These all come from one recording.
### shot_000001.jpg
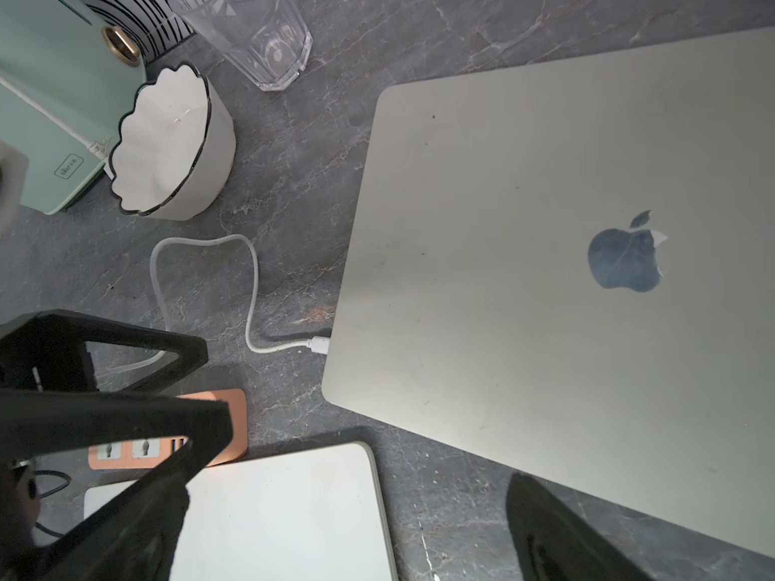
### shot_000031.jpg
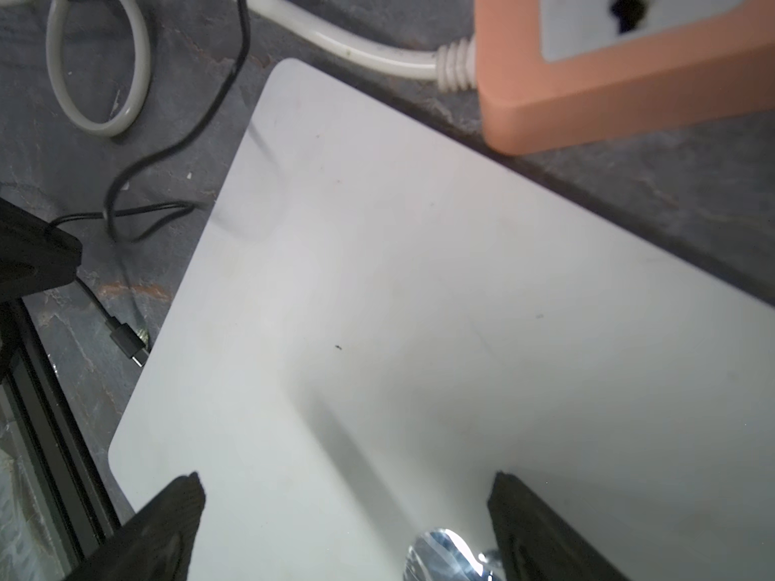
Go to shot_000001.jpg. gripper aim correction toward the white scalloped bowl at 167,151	19.7 centimetres to the left and 6.0 centimetres up
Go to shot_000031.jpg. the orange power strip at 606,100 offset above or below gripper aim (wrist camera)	9.2 centimetres up
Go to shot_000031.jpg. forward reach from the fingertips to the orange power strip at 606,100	2.8 centimetres
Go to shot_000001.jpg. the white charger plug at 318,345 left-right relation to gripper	left
